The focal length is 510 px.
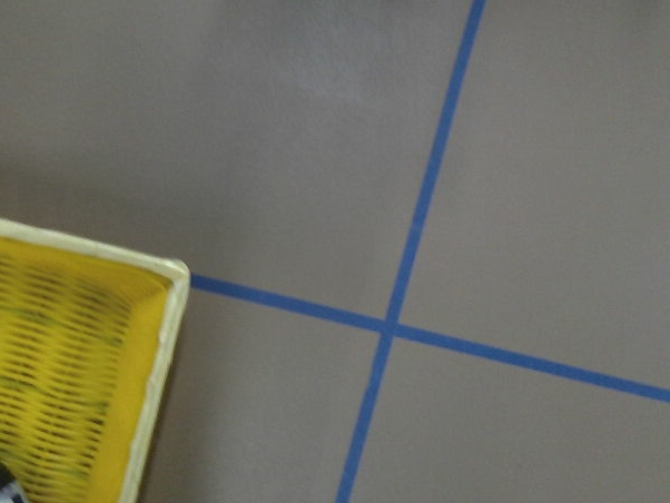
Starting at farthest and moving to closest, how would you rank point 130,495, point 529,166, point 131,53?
point 529,166 → point 131,53 → point 130,495

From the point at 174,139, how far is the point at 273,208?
0.09 metres

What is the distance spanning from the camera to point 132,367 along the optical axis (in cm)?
31.2

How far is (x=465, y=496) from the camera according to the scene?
1.253 feet

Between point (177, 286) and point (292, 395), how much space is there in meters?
0.13

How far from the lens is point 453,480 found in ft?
1.25

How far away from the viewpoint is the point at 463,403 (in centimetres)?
38.5

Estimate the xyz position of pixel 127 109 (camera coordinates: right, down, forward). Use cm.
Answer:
(-14.6, -10.0, 36.2)

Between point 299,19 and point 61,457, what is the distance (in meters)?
0.34

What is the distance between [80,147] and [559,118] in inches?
14.13

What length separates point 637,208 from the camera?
410 millimetres

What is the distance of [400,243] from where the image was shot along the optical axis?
1.257ft

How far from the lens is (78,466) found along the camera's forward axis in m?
0.34

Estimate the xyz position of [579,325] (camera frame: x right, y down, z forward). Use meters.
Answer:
(0.191, 0.058, 0.399)

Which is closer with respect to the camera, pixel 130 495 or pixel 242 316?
pixel 130 495

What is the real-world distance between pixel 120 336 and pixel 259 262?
104 mm

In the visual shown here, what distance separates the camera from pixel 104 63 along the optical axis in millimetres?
362

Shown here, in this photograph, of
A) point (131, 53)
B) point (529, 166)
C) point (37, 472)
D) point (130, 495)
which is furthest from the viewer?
point (529, 166)

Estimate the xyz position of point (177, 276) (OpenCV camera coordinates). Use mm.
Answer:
(-87, 14, 285)

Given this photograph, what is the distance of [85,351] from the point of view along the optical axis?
1.111ft

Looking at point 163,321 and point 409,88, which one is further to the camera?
point 409,88

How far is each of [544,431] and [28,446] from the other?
0.36m
